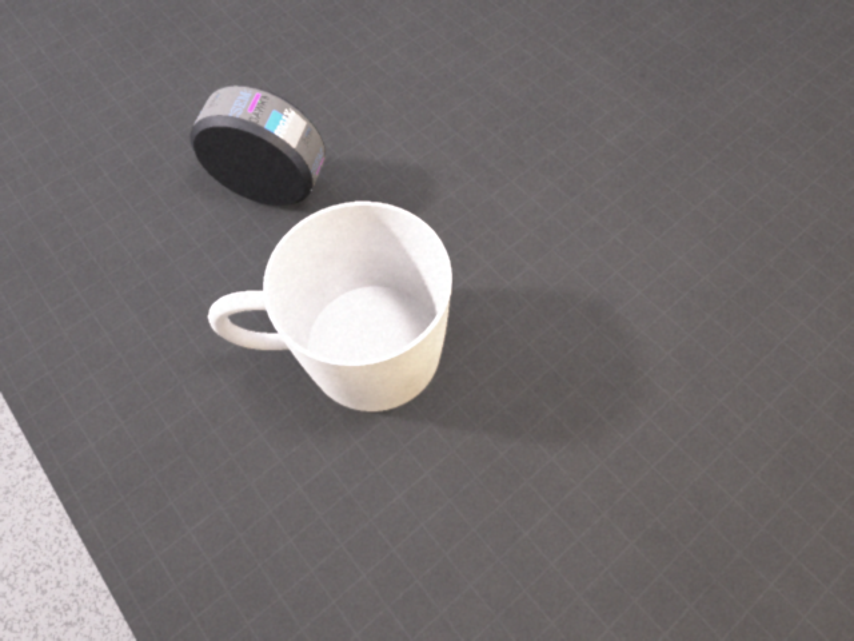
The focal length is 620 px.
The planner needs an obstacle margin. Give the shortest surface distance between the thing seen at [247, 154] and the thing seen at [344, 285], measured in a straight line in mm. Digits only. 68
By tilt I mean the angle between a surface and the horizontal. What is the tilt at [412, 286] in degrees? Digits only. 85
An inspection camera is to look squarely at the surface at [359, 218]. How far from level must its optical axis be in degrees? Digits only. 2
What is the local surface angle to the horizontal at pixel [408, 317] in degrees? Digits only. 0
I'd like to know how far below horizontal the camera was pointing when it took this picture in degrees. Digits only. 63
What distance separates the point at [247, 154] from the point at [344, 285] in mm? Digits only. 106
